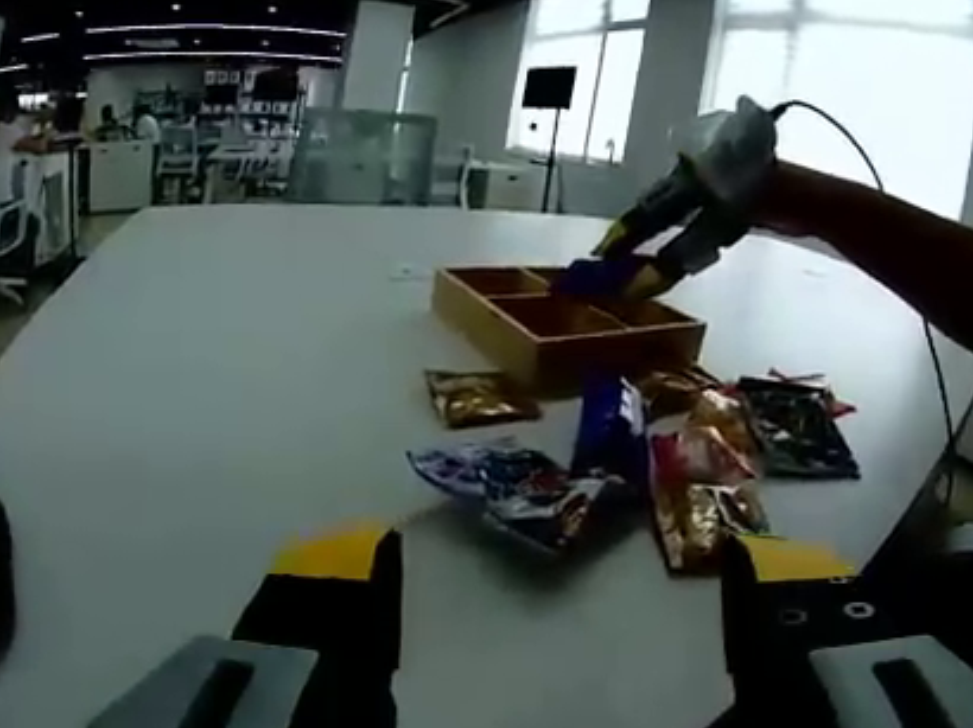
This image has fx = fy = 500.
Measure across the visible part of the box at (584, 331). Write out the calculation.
Actual size ~ 23.3 cm
Endpoints: (461, 331), (703, 331)
Size in the image = 703 - 461 = 242 px
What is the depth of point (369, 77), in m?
4.856
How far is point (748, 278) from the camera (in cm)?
99.9
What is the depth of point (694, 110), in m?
2.957
